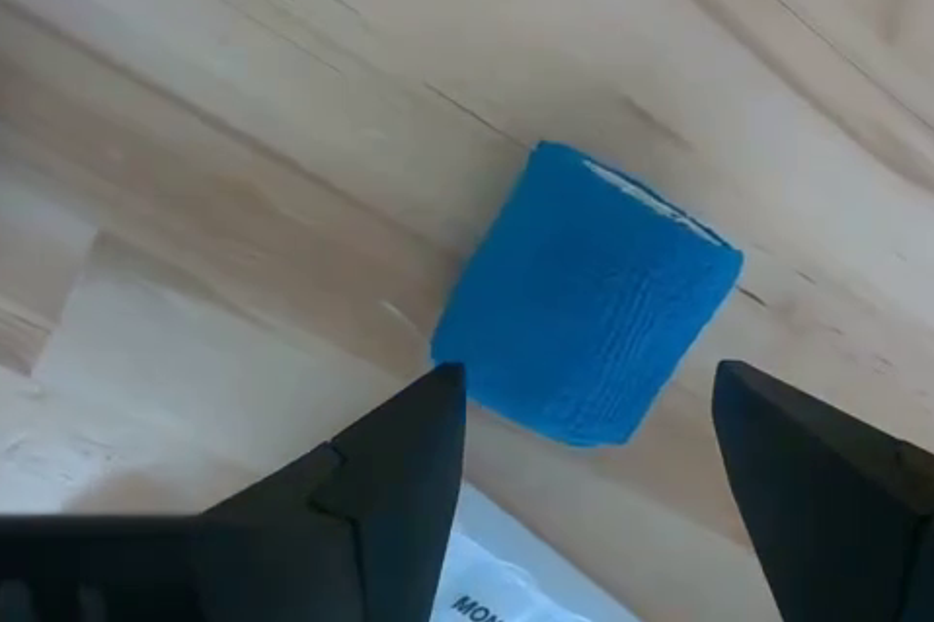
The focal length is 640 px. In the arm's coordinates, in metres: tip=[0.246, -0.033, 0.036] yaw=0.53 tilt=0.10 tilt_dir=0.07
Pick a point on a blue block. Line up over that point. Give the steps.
Blue block: at (587, 293)
Going straight down, the gripper lands at: (576, 334)
Offset right in the image: about 0.002 m
Offset up in the image: about 0.008 m
Image right, in the arm's axes = (cos(yaw), sin(yaw)) = (cos(0.53), sin(0.53)) = (0.863, 0.506)
Image up, in the arm's axes = (-sin(yaw), cos(yaw)) = (-0.506, 0.863)
Move = offset right * image right + offset up * image up = 0.002 * (0.863, 0.506) + 0.008 * (-0.506, 0.863) = (-0.002, 0.008) m
New position = tip + move = (0.246, -0.033) + (-0.002, 0.008) = (0.244, -0.025) m
Length of the move = sqrt((-0.002)^2 + 0.008^2) = 0.008 m
Lined up already (within 0.02 m)? 0.008 < 0.02, so yes
